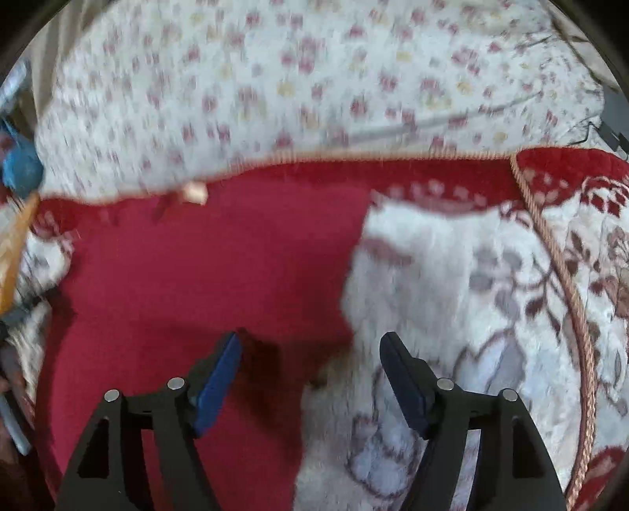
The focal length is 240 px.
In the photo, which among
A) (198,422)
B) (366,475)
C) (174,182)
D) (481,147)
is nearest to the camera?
(198,422)

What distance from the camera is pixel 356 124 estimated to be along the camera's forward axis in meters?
0.279

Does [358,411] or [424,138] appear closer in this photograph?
[358,411]

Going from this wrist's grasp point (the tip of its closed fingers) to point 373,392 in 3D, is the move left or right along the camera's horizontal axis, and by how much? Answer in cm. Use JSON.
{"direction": "right", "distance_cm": 3.6}

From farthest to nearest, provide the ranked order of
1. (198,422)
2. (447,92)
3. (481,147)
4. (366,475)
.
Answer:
(481,147)
(447,92)
(366,475)
(198,422)

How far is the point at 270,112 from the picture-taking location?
283 millimetres

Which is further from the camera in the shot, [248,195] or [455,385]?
[248,195]

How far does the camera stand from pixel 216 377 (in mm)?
83

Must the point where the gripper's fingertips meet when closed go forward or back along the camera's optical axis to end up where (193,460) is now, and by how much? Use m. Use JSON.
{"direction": "back", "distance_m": 0.087}

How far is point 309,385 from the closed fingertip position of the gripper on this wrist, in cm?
3.1

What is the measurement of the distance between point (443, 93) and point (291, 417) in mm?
405

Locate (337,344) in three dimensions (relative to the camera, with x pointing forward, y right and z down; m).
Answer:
(0.145, 0.017, 0.046)

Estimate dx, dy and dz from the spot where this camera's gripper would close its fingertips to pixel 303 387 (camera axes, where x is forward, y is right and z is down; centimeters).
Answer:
(0.2, -0.5, 3.2)

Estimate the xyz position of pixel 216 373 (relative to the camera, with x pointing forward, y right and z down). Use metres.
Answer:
(0.083, -0.036, 0.040)

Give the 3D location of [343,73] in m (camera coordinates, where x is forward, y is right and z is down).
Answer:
(0.247, 0.045, -0.270)

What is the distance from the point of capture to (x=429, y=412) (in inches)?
2.44

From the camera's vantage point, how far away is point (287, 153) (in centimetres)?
31.8

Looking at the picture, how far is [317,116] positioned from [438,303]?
0.277 m

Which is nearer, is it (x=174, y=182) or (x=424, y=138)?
(x=424, y=138)

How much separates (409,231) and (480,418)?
17.6 cm

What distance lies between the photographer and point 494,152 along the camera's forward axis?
0.856ft

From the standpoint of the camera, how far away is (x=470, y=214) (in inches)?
8.47

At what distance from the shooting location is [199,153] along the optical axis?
1.067 ft

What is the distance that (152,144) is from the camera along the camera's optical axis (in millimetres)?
315

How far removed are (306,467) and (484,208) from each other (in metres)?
0.300

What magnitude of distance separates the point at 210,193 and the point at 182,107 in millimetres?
180

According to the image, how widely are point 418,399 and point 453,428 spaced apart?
1.8 centimetres
